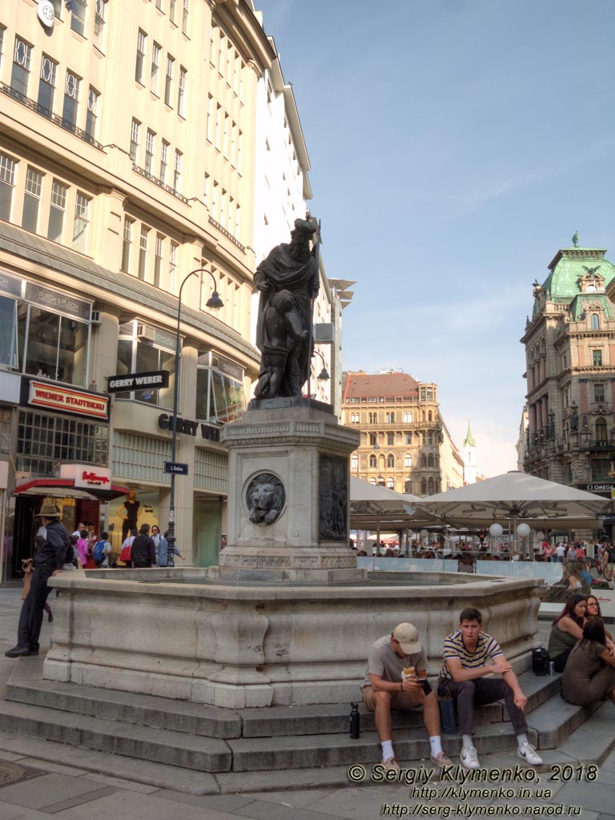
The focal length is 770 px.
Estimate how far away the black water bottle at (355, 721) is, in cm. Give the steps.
Edges: (355, 703), (355, 739)
Physical size ≈ 27.3 cm
Size in pixels = 739 − 703 = 36 px
Distance from the camera = focal length × physical size ÷ size in pixels = 770 × 27.3 ÷ 36 = 583.9 cm
